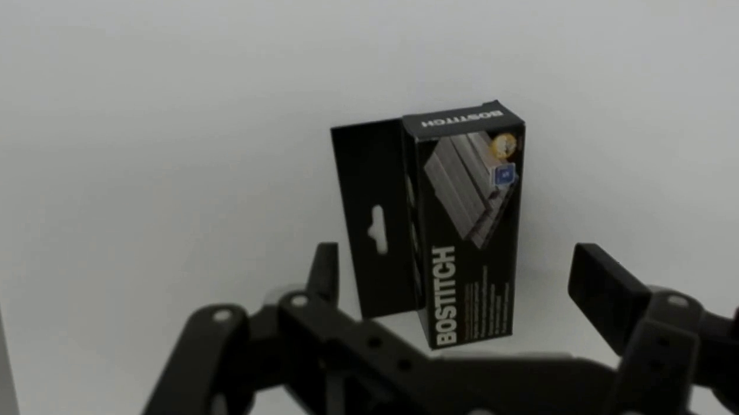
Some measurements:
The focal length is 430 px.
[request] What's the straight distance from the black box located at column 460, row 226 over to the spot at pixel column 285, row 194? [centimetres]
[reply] ~7.7 cm
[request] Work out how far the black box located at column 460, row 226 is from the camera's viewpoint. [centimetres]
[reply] ~17.9 cm
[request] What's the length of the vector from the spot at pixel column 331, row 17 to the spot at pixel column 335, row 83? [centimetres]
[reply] ~2.4 cm
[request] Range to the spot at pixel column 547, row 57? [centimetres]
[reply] ~17.5 cm
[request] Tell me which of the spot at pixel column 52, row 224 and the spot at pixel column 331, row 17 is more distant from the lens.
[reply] the spot at pixel column 52, row 224
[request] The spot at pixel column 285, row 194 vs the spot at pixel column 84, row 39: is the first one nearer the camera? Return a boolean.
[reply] false
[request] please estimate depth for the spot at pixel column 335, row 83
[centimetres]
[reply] ~17.1 cm
